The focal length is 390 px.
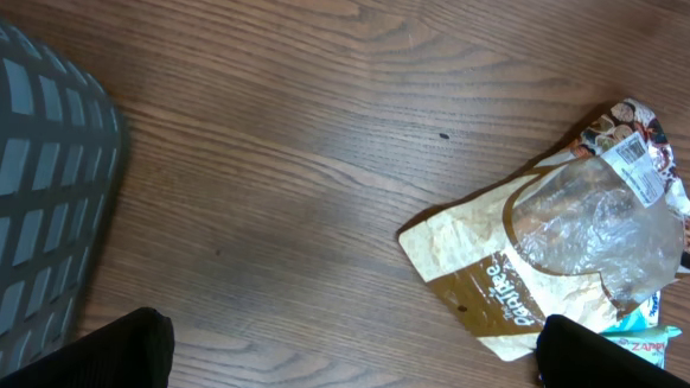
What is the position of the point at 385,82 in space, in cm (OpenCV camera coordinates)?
(3.3, -9.0, 31.1)

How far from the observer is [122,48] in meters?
0.293

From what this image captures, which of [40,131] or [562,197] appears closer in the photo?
[40,131]

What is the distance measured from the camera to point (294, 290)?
1.041ft

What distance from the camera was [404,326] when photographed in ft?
1.073

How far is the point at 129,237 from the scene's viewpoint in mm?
304

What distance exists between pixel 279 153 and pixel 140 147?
0.106 metres

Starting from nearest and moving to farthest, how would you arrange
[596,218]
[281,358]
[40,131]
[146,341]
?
[146,341] → [40,131] → [596,218] → [281,358]

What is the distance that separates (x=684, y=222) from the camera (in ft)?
0.935

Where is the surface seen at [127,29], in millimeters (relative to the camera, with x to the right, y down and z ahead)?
(-164, -124, 292)

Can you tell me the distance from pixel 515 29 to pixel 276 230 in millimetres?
259

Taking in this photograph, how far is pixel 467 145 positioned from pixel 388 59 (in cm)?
9.6

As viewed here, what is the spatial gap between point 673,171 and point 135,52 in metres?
0.425

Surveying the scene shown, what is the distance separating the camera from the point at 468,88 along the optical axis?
0.317m

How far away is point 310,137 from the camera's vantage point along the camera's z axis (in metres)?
0.309

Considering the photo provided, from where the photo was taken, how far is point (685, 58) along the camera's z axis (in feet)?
1.088

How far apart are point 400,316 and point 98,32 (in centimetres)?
32.5

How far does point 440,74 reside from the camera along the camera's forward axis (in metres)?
0.314

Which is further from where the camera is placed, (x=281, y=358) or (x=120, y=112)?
(x=281, y=358)

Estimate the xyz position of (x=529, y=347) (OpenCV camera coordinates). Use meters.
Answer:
(0.147, 0.122, 0.300)

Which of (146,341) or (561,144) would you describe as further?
(561,144)

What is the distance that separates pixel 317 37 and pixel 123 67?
0.149 meters

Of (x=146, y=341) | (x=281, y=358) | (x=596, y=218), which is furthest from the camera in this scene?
(x=281, y=358)
